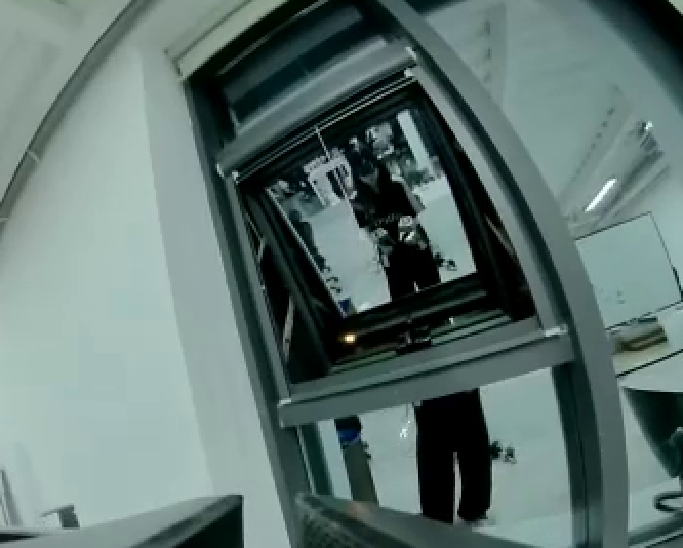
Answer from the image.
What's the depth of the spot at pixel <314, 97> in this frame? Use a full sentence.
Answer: The spot at pixel <314, 97> is at a depth of 93.1 cm.
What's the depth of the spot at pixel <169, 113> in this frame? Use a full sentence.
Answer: The spot at pixel <169, 113> is at a depth of 96.3 cm.
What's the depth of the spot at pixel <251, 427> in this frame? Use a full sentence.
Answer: The spot at pixel <251, 427> is at a depth of 71.1 cm.
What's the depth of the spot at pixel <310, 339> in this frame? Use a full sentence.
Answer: The spot at pixel <310, 339> is at a depth of 108.3 cm.
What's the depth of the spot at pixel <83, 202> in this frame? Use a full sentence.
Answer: The spot at pixel <83, 202> is at a depth of 88.8 cm.
